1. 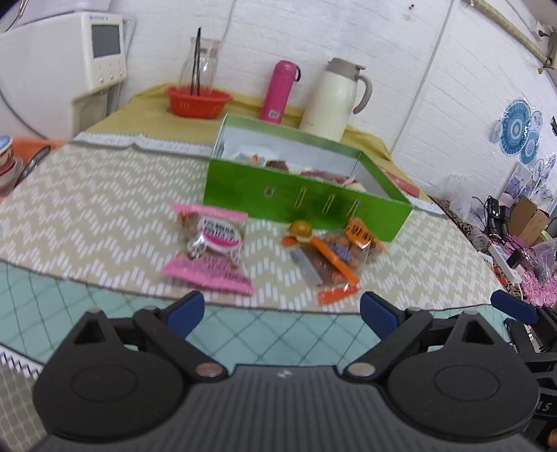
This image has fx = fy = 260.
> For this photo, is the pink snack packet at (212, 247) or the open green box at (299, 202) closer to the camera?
pink snack packet
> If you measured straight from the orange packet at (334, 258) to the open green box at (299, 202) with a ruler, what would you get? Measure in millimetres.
80
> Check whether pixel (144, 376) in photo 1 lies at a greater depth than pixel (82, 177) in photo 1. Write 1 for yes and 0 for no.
0
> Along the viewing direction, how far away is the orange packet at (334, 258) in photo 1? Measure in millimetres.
277
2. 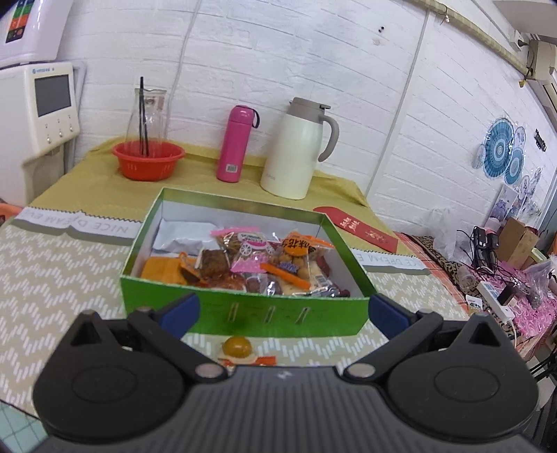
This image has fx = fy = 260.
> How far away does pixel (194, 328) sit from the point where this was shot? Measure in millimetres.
244
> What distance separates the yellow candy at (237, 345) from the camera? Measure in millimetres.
234
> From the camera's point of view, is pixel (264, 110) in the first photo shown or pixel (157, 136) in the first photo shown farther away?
pixel (264, 110) in the first photo shown
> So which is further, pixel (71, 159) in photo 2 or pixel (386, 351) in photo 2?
pixel (71, 159) in photo 2
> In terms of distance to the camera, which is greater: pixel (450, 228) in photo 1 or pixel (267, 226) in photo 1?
pixel (450, 228) in photo 1
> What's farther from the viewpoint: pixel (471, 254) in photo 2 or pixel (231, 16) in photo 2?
pixel (471, 254) in photo 2
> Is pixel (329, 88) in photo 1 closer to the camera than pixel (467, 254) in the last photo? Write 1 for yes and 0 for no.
1
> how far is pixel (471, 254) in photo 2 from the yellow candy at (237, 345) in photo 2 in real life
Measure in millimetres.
1045
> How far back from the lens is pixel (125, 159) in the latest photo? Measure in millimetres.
460
